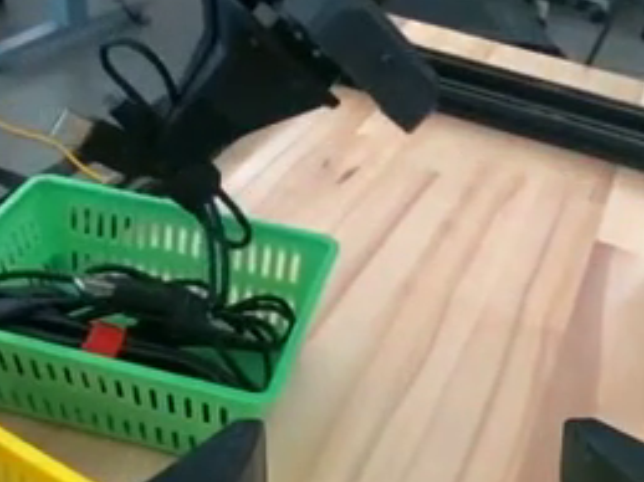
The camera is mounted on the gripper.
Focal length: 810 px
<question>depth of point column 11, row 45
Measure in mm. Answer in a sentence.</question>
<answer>Measured from the camera, point column 11, row 45 is 2615 mm away.</answer>
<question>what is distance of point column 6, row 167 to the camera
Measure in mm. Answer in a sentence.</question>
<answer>Point column 6, row 167 sits 2124 mm from the camera.</answer>
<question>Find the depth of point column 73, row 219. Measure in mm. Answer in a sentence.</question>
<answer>The estimated depth of point column 73, row 219 from the camera is 399 mm.</answer>
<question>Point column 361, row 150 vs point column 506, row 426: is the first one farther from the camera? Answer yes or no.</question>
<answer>yes</answer>
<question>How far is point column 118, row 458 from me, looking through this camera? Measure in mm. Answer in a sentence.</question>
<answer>The distance from the camera to point column 118, row 458 is 320 mm.</answer>
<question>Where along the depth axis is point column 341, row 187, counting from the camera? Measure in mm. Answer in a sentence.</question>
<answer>From where the picture was taken, point column 341, row 187 is about 525 mm away.</answer>
